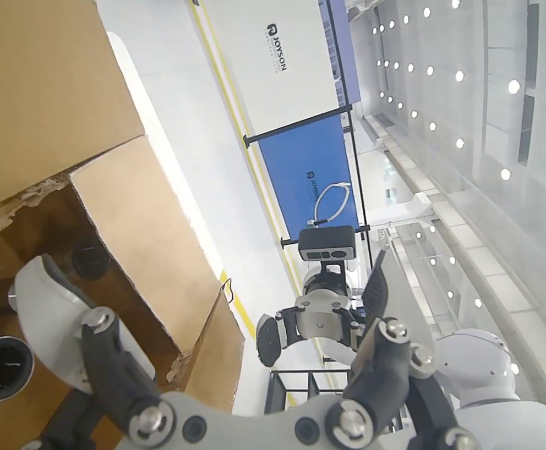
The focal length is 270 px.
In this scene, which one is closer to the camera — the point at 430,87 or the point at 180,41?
the point at 180,41

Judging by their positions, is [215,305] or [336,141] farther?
[336,141]

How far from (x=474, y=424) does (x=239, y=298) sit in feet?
6.653

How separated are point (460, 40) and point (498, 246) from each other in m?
4.080

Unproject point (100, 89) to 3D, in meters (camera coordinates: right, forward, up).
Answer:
(-0.147, 0.216, 0.117)

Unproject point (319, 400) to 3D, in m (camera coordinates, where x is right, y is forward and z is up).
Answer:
(0.011, 0.059, -0.041)

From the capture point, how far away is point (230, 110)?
2807mm

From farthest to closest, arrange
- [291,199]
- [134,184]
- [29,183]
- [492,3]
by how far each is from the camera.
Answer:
[492,3]
[291,199]
[134,184]
[29,183]

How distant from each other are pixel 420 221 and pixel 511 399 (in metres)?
6.828

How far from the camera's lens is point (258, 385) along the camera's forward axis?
2.341m

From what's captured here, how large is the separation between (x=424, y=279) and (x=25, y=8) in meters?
7.087

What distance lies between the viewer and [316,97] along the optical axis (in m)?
2.602

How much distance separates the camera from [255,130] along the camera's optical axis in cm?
289.7

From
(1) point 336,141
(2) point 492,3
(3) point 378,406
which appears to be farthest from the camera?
(2) point 492,3

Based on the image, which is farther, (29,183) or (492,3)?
(492,3)

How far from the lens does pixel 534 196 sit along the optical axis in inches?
181.90

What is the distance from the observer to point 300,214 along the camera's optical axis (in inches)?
132.43

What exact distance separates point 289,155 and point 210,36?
1357 millimetres

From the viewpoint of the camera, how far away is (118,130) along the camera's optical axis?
0.765 feet

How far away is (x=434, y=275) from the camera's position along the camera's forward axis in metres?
6.061

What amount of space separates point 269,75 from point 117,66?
8.746 feet

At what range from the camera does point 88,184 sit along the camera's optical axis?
19.5cm

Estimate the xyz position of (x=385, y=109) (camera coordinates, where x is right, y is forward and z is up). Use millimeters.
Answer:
(2917, 7209, 3017)
